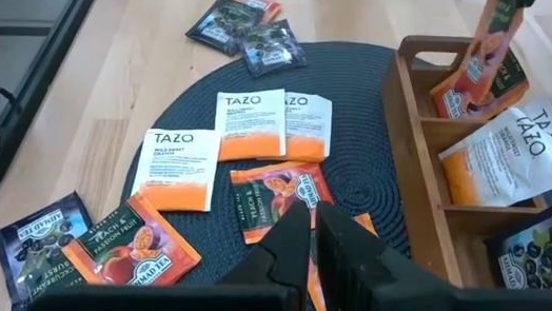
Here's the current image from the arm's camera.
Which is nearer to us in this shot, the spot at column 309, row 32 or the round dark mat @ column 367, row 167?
The round dark mat @ column 367, row 167
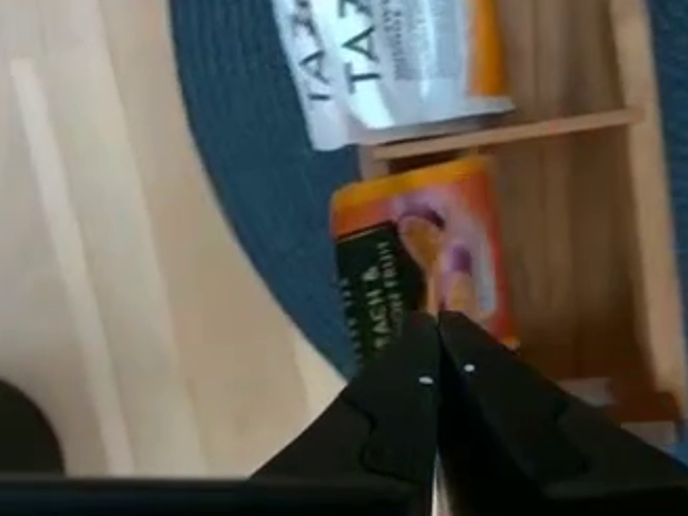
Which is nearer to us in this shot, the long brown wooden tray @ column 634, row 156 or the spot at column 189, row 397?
The long brown wooden tray @ column 634, row 156
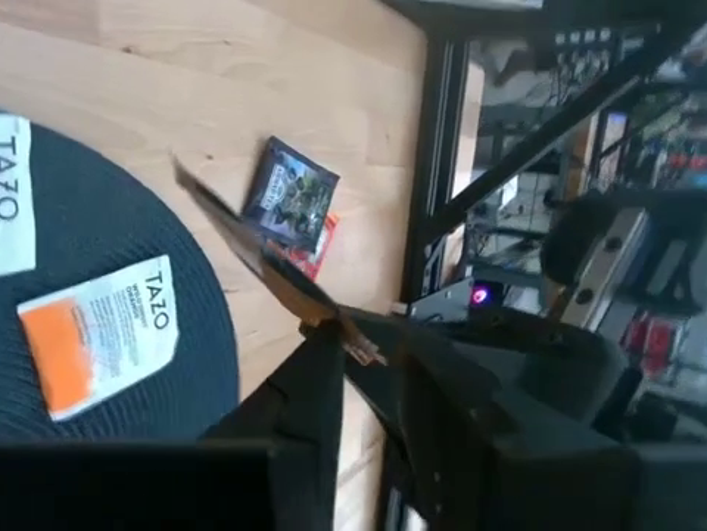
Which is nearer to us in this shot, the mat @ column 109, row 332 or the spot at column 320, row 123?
The mat @ column 109, row 332
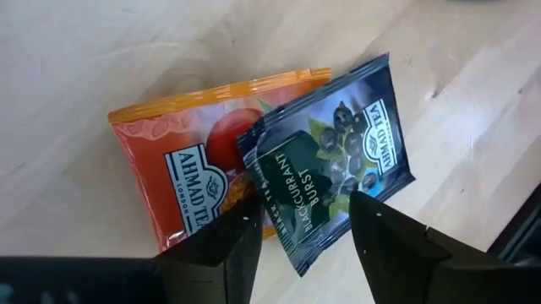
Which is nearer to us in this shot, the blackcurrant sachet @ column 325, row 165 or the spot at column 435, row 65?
The blackcurrant sachet @ column 325, row 165
